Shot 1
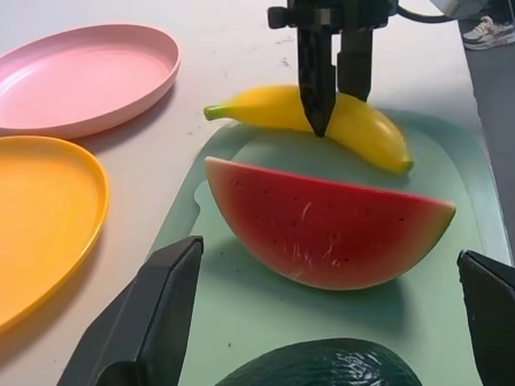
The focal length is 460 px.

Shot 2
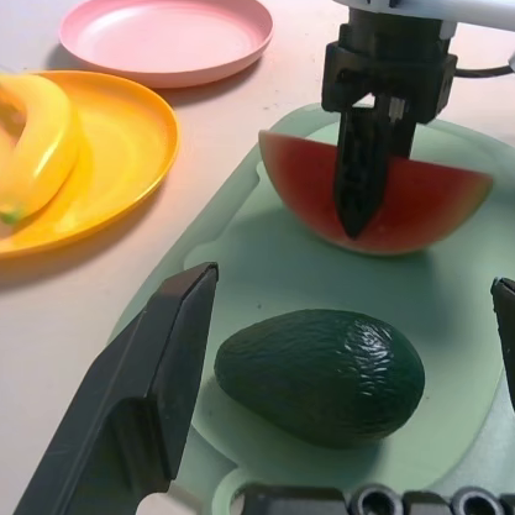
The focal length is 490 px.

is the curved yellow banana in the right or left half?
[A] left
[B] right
[A]
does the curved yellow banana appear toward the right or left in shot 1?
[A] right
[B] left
[A]
